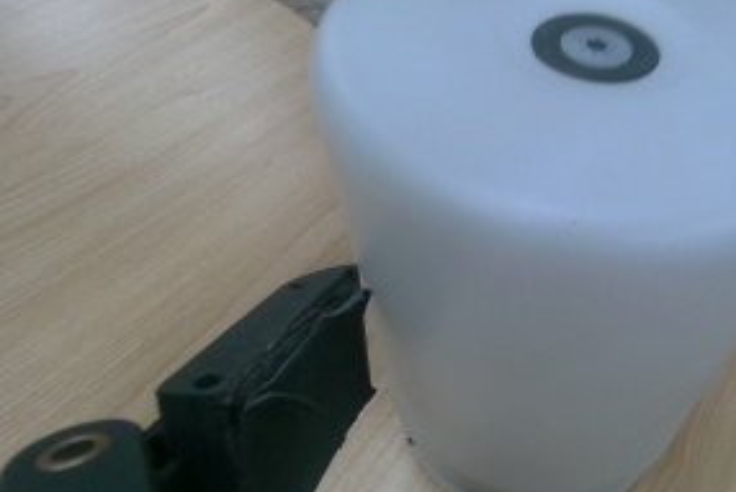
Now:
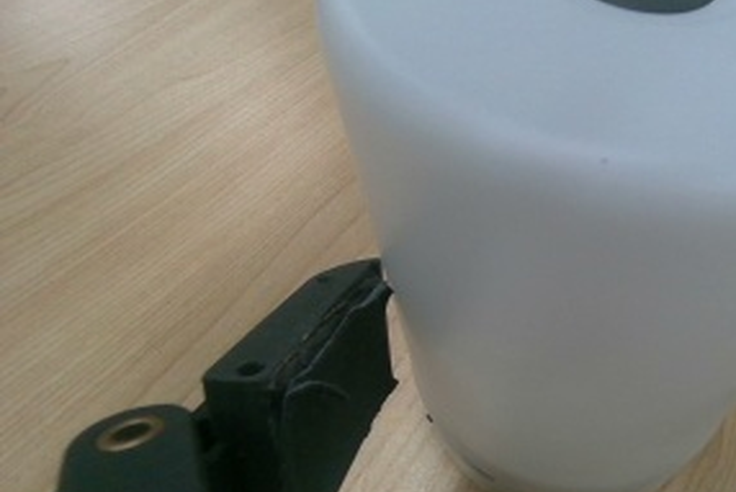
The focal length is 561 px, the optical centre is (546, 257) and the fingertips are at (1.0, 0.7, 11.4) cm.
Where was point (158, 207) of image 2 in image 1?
[157, 216]
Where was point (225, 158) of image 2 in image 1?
[223, 171]
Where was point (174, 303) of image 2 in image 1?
[169, 309]
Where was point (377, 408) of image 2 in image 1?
[352, 418]
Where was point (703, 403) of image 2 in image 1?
[656, 411]
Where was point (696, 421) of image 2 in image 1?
[651, 428]
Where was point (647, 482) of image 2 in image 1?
[612, 488]
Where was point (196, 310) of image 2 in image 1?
[190, 316]
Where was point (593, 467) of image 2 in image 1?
[557, 472]
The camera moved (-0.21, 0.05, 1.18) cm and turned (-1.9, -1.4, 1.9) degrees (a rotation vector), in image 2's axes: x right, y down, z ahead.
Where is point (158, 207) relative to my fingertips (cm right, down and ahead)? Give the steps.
Same point in image 1: (157, 216)
Lens distortion: small
With the camera's turn undone = (157, 216) rotated by (1.9, 1.4, -1.9) degrees = (175, 211)
Parallax in x = 175 − 158 = 17 px
Pixels from centre = 175 − 546 = -371 px
Depth = (focal length × move right − pixels from centre × move ahead) / parallax = (561 × (-0.21) − (-371) × 1.18) / 17 = (-117.81 − (-437.78)) / 17 = 319.97 / 17 = 18.8 cm
Right of the camera ≈ -13.2 cm
Down from the camera ≈ -1.7 cm
From the fingertips = (right, down, depth) − fingertips = (-13.2, -1.7, 18.8) − (1.0, 0.7, 11.4) = (-14.2, -2.4, 7.4) cm
Between the fingers? no
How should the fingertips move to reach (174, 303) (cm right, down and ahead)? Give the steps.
Same point in image 1: (169, 309)
Lens distortion: small
With the camera's turn undone = (169, 309) rotated by (1.9, 1.4, -1.9) degrees = (191, 302)
Parallax in x = 191 − 174 = 17 px
Pixels from centre = 191 − 546 = -355 px
Depth = (focal length × move right − pixels from centre × move ahead) / parallax = (561 × (-0.21) − (-355) × 1.18) / 17 = (-117.81 − (-418.9)) / 17 = 301.09 / 17 = 17.7 cm
Right of the camera ≈ -11.9 cm
Down from the camera ≈ 1.5 cm
From the fingertips = (right, down, depth) − fingertips = (-11.9, 1.5, 17.7) − (1.0, 0.7, 11.4) = (-12.9, 0.8, 6.3) cm
Between the fingers? no
